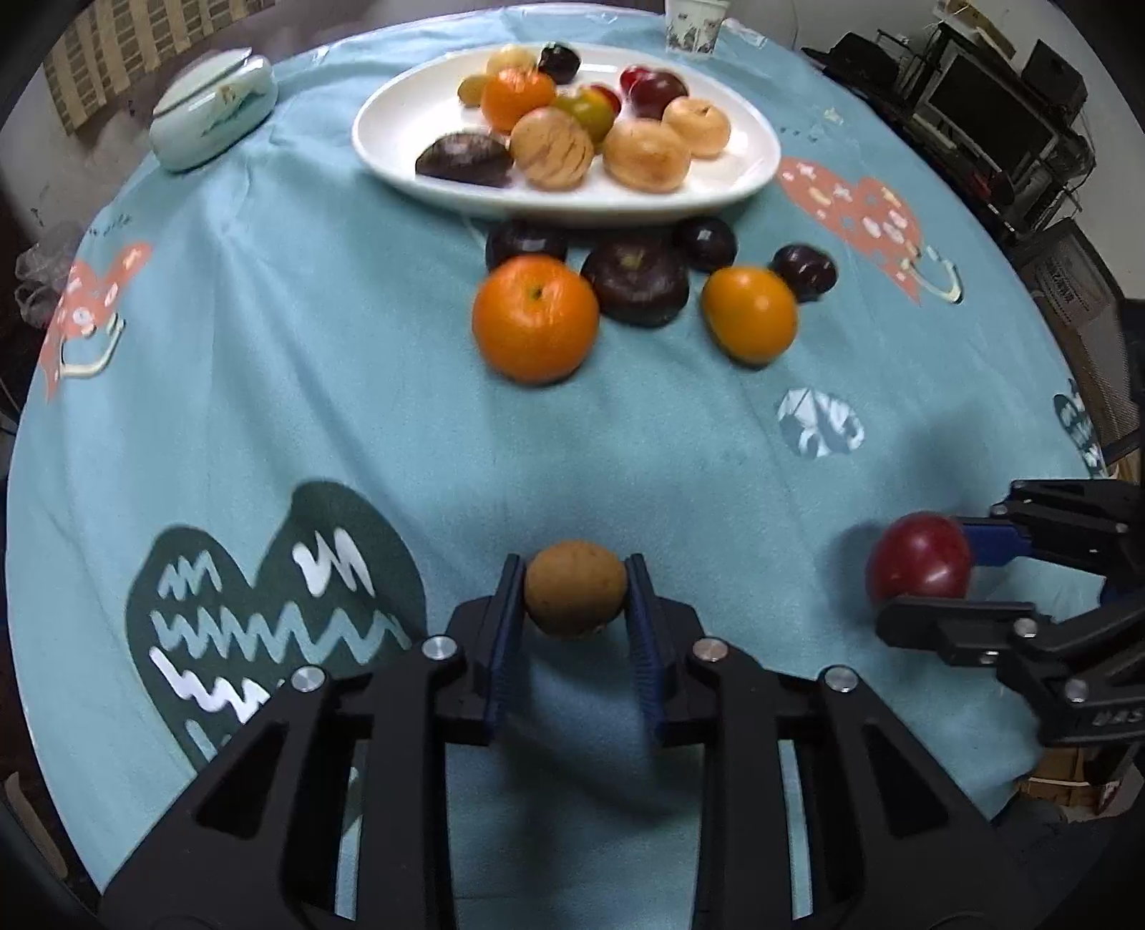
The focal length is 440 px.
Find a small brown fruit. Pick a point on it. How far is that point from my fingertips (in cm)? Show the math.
Where the fingertips would meet: pixel (571, 568), depth ≈ 13.1 cm
Small brown fruit: pixel (575, 588), depth ≈ 10.6 cm
Ahead = object depth - fingertip depth = 10.6 - 13.1 = -2.5 cm
Right of the fingertips ≈ 0.1 cm
Down from the fingertips ≈ -0.1 cm
Straight-line distance = √(ahead² + right² + down²) = √((-2.5)² + 0.1² + (-0.1)²) = 2.5 cm
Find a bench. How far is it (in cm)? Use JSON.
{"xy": [356, 401], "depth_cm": 15.0}
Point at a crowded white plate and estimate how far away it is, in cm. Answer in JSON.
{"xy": [400, 122], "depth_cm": 20.4}
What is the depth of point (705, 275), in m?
0.187
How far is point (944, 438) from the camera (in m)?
0.172
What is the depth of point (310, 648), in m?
0.117
